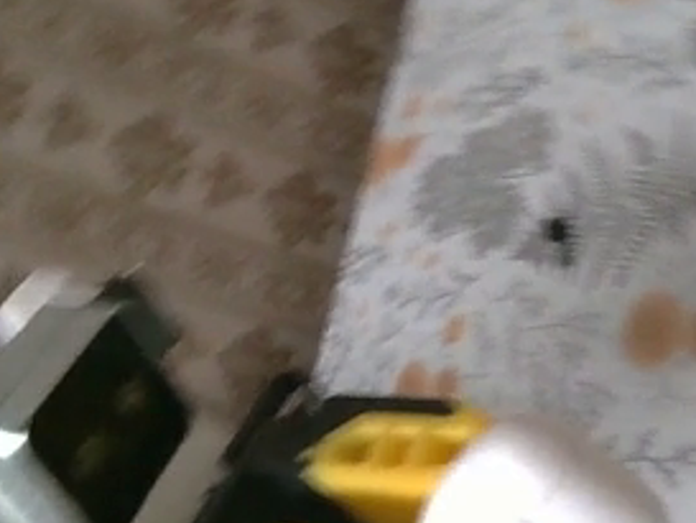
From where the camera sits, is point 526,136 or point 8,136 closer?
point 526,136

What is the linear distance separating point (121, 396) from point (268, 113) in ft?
2.178

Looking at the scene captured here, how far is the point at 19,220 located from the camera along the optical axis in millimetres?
777

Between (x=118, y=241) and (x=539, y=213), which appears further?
(x=118, y=241)

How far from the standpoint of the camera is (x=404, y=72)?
0.831 meters

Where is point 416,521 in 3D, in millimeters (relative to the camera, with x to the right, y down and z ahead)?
(16, 60, 230)

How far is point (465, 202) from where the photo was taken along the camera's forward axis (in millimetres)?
687

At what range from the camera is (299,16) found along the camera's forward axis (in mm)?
888

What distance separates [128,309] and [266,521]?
0.063 meters

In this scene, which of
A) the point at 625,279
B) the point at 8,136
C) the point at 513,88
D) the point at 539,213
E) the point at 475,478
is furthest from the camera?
the point at 8,136

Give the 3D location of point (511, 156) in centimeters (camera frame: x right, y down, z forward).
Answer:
(10.9, -6.9, 65.6)

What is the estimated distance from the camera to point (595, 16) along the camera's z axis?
623 millimetres

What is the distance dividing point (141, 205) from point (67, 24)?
0.493ft

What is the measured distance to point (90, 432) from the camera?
221mm

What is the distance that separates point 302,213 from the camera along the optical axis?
2.909 feet

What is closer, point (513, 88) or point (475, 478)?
point (475, 478)

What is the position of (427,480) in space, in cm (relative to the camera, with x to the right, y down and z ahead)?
(1.8, 4.9, 22.2)

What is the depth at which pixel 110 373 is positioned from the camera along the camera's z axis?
22.6cm

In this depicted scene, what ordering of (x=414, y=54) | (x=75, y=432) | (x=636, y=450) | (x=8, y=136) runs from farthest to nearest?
(x=414, y=54) → (x=8, y=136) → (x=636, y=450) → (x=75, y=432)

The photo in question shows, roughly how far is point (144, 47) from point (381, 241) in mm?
250

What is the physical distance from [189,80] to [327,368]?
0.870 ft

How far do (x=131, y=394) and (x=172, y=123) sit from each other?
62.6cm

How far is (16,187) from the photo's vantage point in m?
0.777
